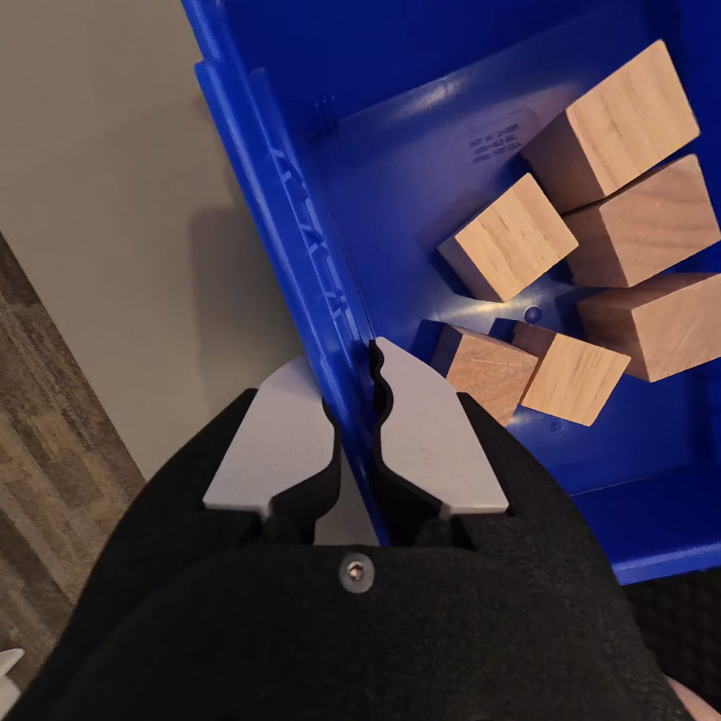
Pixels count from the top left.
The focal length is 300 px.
Estimate the distance between the camera and the spot at 181,513. (Unit: cm)
It's 6.1 cm away.
distance from the spot at 219,328 to the spot at 492,55? (Unit: cm)
roughly 20.4 cm
The spot at 417,113 and the spot at 181,513: distance? (Unit: cm)
I'd say 19.4 cm.
Compared with the spot at 417,113, is the spot at 31,611 closer to the camera?
Nope.
From the camera's point of view, is the spot at 219,328 or the spot at 659,49 farther away?
I think the spot at 219,328.
How far does the camera sit from the spot at 650,456? (Unit: cm)
That's 19.6 cm.
how far is it the spot at 31,611 to the spot at 659,49
(Unit: cm)
My estimate is 225.2 cm.
